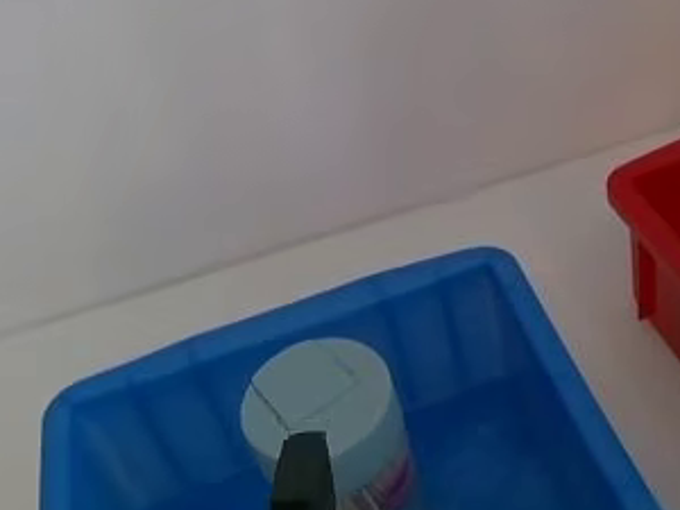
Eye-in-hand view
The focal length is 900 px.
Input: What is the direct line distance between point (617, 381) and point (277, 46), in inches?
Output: 8.2 inches or so.
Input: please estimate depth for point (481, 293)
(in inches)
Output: About 13.7 inches from the camera.
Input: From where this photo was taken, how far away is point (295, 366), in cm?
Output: Somewhere near 30.3 centimeters.
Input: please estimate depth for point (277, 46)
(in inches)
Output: It's about 15.8 inches away.
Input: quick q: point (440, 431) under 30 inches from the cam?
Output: Yes.
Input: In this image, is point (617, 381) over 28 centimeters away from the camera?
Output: Yes.
